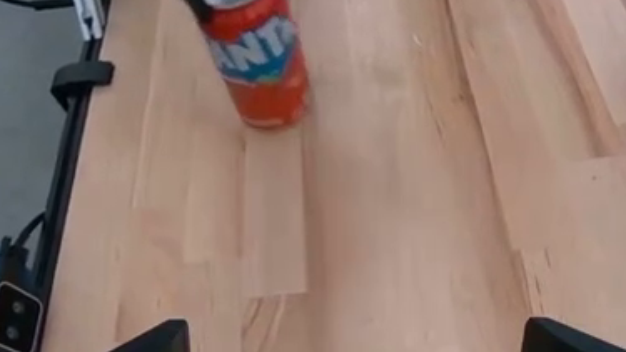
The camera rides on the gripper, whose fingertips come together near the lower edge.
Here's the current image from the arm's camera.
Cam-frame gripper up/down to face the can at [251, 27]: Up
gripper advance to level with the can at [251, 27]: 11 inches
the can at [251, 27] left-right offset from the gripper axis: Left 2 inches
